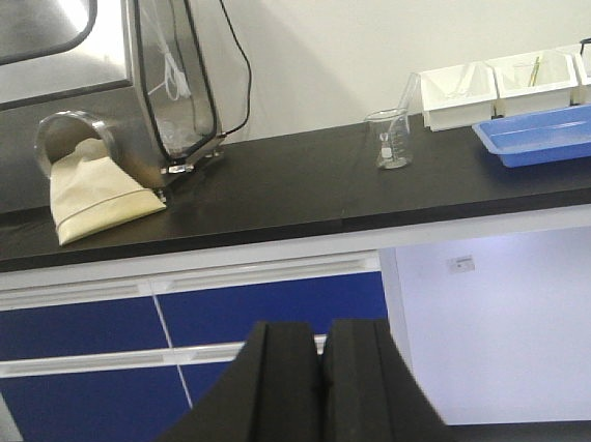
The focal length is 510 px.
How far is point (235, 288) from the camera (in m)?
0.86
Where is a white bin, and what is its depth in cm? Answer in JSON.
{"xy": [459, 95], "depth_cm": 122.5}
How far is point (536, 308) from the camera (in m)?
1.18
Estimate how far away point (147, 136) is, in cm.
97.9
